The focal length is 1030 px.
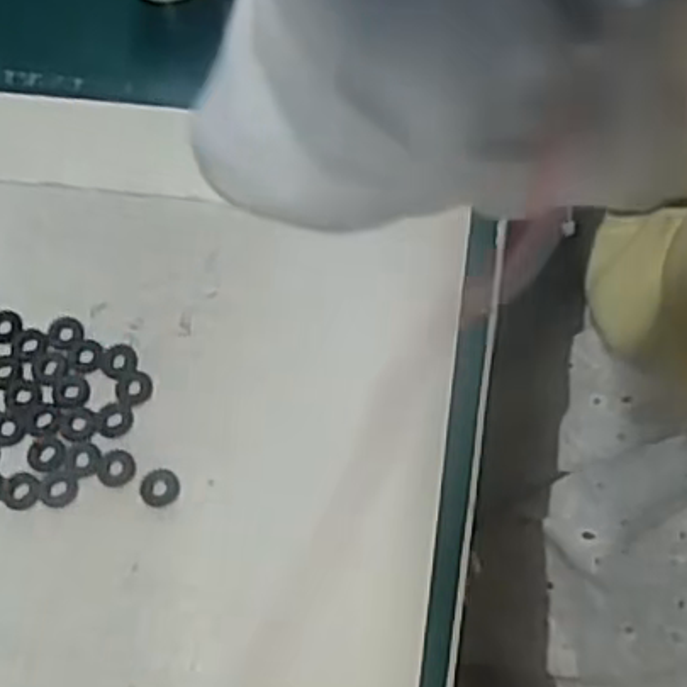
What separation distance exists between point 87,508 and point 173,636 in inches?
1.72

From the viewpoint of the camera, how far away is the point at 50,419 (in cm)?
28.9

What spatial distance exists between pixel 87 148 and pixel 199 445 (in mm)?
113

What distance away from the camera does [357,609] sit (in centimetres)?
25.6

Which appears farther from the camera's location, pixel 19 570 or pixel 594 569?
pixel 594 569

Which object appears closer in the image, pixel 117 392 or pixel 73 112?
pixel 117 392

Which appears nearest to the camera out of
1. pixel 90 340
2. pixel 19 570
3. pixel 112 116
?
pixel 19 570

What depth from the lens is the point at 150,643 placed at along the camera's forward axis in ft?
0.847

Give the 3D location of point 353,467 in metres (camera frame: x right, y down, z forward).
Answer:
(0.003, 0.032, 0.269)

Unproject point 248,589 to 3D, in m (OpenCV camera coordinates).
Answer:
(-0.024, 0.063, 0.262)

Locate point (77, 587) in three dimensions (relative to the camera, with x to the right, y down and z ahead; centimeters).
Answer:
(-7.0, 6.4, 26.7)

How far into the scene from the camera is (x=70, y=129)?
0.336 metres

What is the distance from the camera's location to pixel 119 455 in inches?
11.13

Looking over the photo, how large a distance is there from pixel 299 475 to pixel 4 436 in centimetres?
8.5

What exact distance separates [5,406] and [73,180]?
0.262 feet

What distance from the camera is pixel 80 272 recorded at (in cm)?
31.2

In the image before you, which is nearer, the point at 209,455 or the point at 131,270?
the point at 209,455

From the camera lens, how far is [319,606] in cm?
25.7

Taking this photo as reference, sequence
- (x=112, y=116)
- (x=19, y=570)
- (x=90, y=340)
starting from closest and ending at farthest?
(x=19, y=570)
(x=90, y=340)
(x=112, y=116)

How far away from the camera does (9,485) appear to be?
0.280 m

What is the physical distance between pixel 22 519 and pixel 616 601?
0.195 metres

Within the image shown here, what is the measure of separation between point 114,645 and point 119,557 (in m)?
0.023

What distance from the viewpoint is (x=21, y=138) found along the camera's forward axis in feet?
1.100
